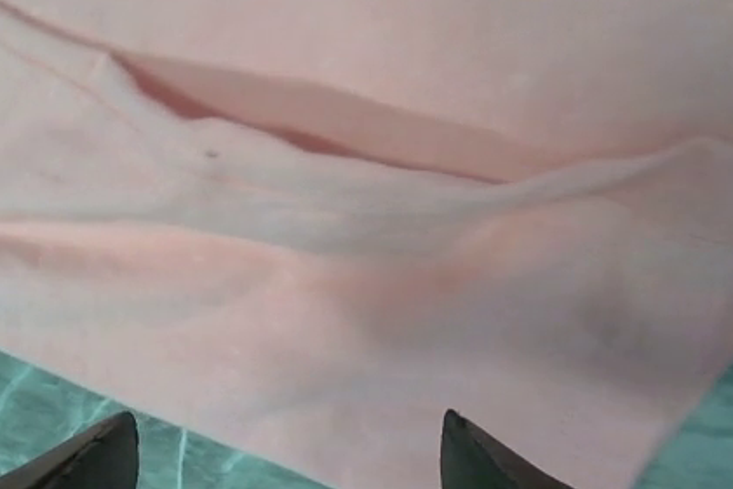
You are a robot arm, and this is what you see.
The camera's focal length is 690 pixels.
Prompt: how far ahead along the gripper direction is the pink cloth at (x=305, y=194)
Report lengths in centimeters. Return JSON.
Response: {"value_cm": 7.8}

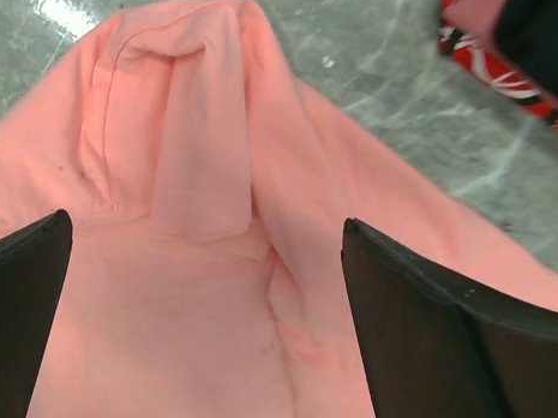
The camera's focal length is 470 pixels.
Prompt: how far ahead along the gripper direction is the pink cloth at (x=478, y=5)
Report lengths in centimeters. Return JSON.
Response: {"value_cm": 16.0}

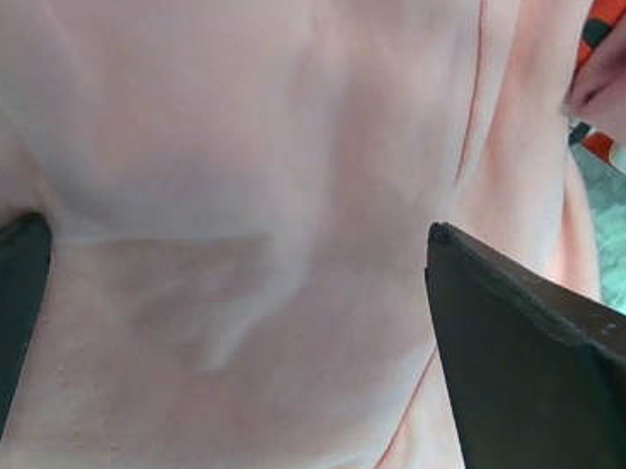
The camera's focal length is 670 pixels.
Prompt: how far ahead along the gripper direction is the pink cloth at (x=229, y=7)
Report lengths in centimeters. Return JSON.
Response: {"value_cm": 3.3}

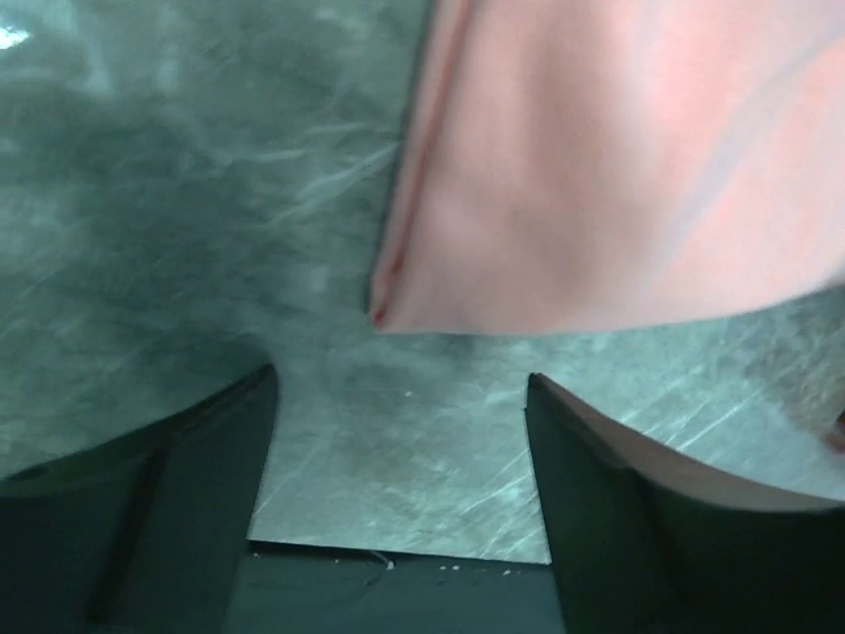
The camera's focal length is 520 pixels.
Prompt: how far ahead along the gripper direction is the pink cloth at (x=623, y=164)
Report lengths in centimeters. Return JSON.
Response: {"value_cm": 3.7}

